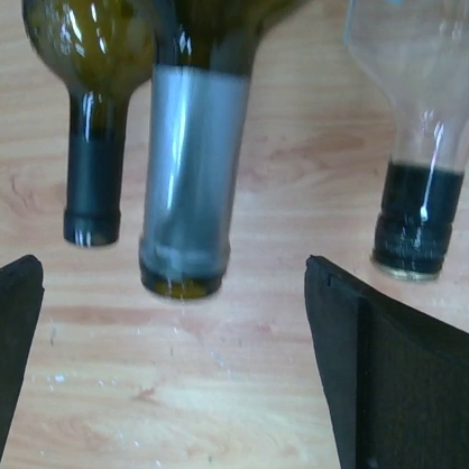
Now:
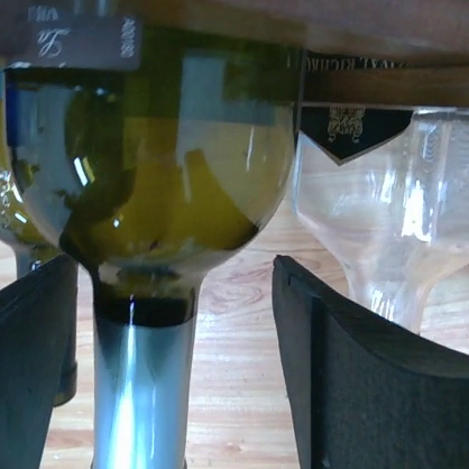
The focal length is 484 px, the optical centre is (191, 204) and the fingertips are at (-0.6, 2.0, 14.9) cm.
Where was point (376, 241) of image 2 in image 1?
[428, 67]
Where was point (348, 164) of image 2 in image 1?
out of view
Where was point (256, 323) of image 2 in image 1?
[294, 202]
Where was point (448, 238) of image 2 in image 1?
out of view
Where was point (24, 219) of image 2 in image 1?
[83, 52]
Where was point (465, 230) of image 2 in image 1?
out of view
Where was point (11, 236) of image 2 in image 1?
[71, 71]
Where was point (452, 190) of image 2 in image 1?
out of view
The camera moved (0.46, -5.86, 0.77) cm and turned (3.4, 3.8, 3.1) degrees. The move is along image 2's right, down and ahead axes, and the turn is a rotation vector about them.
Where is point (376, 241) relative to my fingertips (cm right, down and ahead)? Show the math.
In image 1: (428, 67)
Lens distortion: small
Without the rotation = (428, 67) rotated by (-3.4, -3.8, -3.1) degrees = (380, 90)
Disparity in y = 90 − 241 = -151 px
Pixels from centre = 90 − 204 = -114 px
Depth = (focal length × move down − pixels from centre × move ahead) ÷ disparity = (484 × (-5.86) − (-114) × 0.77) ÷ (-151) = (-2836.24 − (-87.78)) ÷ (-151) = -2748.46 ÷ (-151) = 18.2 cm
Right of the camera = (x − centre x) × depth ÷ focal length = (376 − 191) × 18.2 ÷ 484 = 7.0 cm
Down from the camera = (y − centre y) × depth ÷ focal length = (241 − 204) × 18.2 ÷ 484 = 1.4 cm
From the fingertips = (right, down, depth) − fingertips = (7.0, 1.4, 18.2) − (-0.6, 2.0, 14.9) = (7.6, -0.6, 3.3) cm
If I closed now, would that point be between the fingertips? no
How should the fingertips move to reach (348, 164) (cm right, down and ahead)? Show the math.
In image 1: out of view, so can't triangulate
Estimated depth ≈ 17.2 cm
Right of the camera = (x − centre x) × depth ÷ focal length = (348 − 191) × 17.2 ÷ 484 = 5.6 cm
Down from the camera = (y − centre y) × depth ÷ focal length = (164 − 204) × 17.2 ÷ 484 = -1.4 cm
From the fingertips = (right, down, depth) − fingertips = (5.6, -1.4, 17.2) − (-0.6, 2.0, 14.9) = (6.2, -3.4, 2.3) cm
If I closed now, would that point be between the fingertips? no
